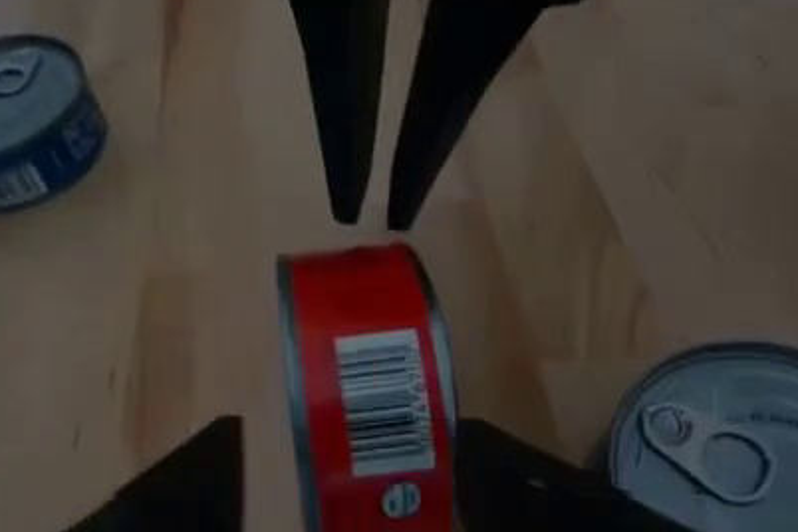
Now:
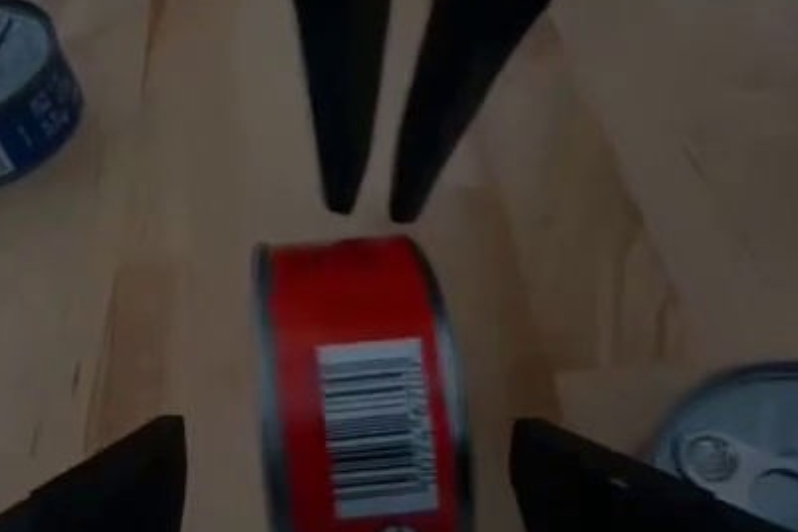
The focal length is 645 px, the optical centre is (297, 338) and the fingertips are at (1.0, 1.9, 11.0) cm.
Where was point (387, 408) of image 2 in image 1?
[392, 386]
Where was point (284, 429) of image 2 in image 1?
[309, 404]
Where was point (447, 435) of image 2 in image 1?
[441, 407]
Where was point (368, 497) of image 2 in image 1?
[378, 458]
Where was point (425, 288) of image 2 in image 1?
[421, 287]
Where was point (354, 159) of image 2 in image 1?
[357, 180]
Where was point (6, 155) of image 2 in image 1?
[41, 179]
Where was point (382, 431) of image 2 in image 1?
[389, 405]
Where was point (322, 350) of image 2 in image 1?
[338, 340]
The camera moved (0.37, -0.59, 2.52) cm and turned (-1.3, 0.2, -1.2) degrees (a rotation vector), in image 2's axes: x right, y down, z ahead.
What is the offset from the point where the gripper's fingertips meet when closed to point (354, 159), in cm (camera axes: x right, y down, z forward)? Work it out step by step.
In image 1: (357, 180)
Lens distortion: small
Without the rotation = (357, 180) rotated by (1.3, -0.2, 1.2) degrees = (359, 166)
Shift in y = 166 − 159 = 7 px, too small to triangulate
Depth ≈ 13.8 cm
Right of the camera = (x − centre x) × depth ÷ focal length = (354 − 297) × 13.8 ÷ 645 = 1.2 cm
Down from the camera = (y − centre y) × depth ÷ focal length = (159 − 338) × 13.8 ÷ 645 = -3.8 cm
Offset = (right, down, depth) − fingertips = (1.2, -3.8, 13.8) − (1.0, 1.9, 11.0) = (0.2, -5.7, 2.8) cm
Is that point where the fingertips would close? no
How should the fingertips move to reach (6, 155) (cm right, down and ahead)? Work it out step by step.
In image 1: (41, 179)
Lens distortion: small
Without the rotation = (41, 179) rotated by (1.3, -0.2, 1.2) degrees = (40, 158)
Shift in x = 40 − 6 = 34 px
Pixels from centre = 40 − 297 = -257 px
Depth = (focal length × move right − pixels from centre × move ahead) ÷ shift = (645 × 0.37 − (-257) × 2.52) ÷ 34 = (238.65 − (-647.64)) ÷ 34 = 886.29 ÷ 34 = 26.1 cm
Right of the camera ≈ -11.9 cm
Down from the camera ≈ -7.5 cm
Offset = (right, down, depth) − fingertips = (-11.9, -7.5, 26.1) − (1.0, 1.9, 11.0) = (-12.9, -9.4, 15.1) cm
Is that point where the fingertips would close? no
